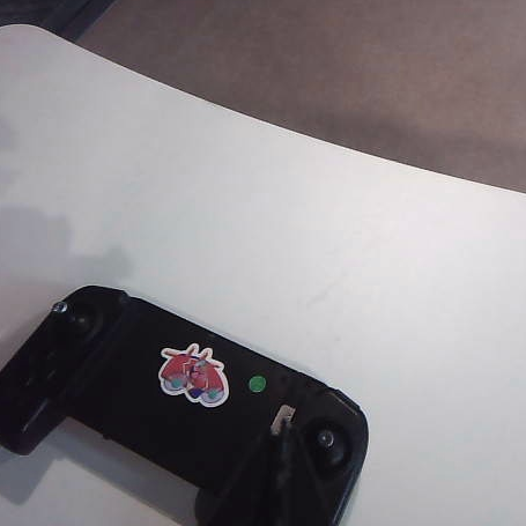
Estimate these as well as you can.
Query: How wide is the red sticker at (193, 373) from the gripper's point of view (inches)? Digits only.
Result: 1.5
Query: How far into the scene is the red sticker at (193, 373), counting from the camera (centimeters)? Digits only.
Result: 30.7
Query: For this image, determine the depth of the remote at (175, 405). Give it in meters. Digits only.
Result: 0.298
